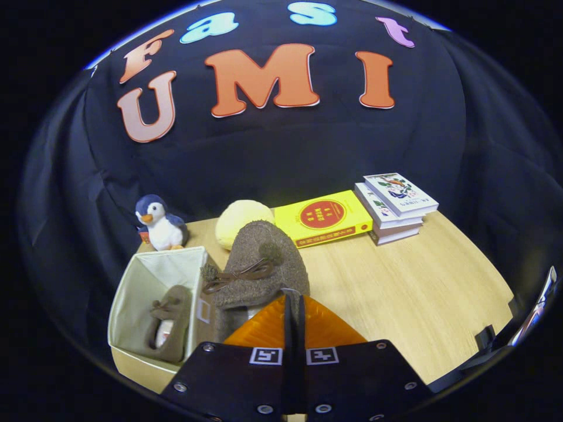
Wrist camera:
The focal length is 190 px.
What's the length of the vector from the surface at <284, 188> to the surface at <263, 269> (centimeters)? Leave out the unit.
61.3
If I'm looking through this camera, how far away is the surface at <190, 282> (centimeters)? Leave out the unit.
38.0
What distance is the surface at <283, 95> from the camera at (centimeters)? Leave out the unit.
52.5
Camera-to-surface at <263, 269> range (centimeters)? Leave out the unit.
15.2
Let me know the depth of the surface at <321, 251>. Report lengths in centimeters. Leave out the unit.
48.7
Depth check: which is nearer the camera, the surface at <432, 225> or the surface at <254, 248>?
surface at <254, 248>
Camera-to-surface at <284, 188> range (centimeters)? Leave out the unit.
74.4
